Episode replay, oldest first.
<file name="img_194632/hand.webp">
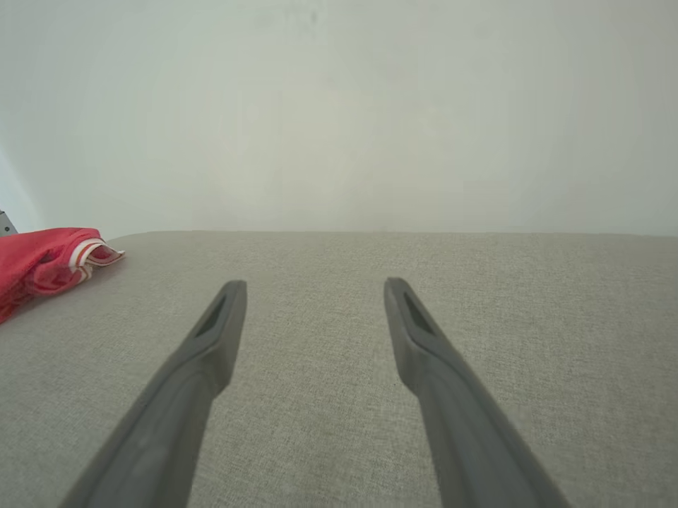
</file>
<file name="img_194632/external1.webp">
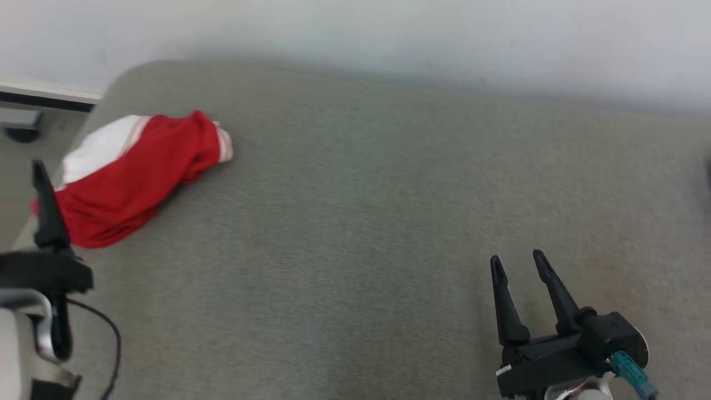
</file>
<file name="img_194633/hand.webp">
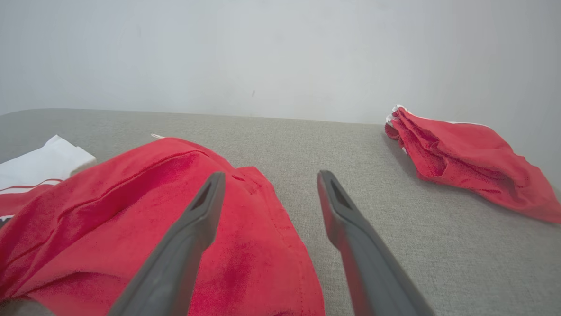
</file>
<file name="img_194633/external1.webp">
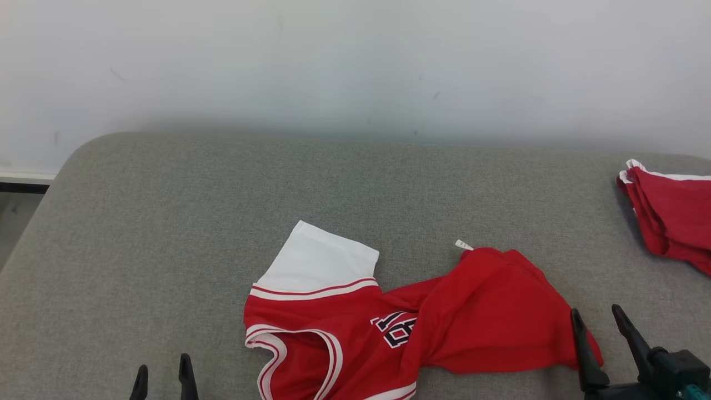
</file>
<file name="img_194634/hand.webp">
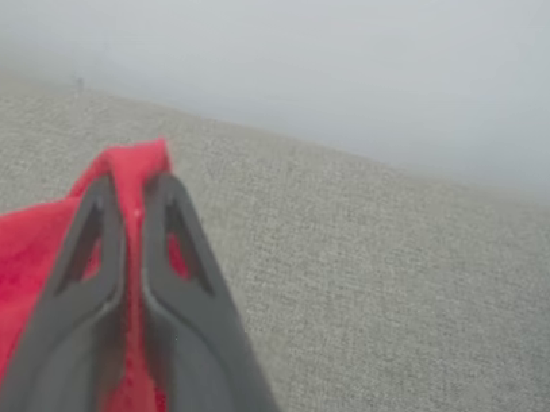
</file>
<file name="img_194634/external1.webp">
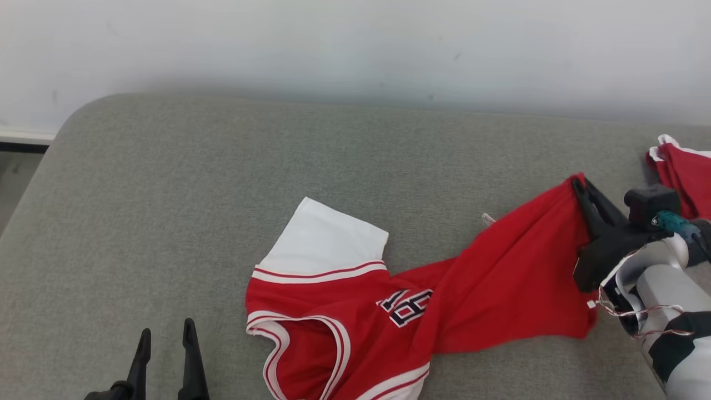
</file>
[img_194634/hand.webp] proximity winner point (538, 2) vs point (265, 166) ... point (265, 166)
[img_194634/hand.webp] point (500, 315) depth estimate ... 27.1 centimetres
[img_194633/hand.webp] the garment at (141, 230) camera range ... 16.3 centimetres
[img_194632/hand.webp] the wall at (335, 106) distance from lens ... 51.6 centimetres
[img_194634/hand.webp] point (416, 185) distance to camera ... 33.0 centimetres
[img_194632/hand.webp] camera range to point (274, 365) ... 21.9 centimetres
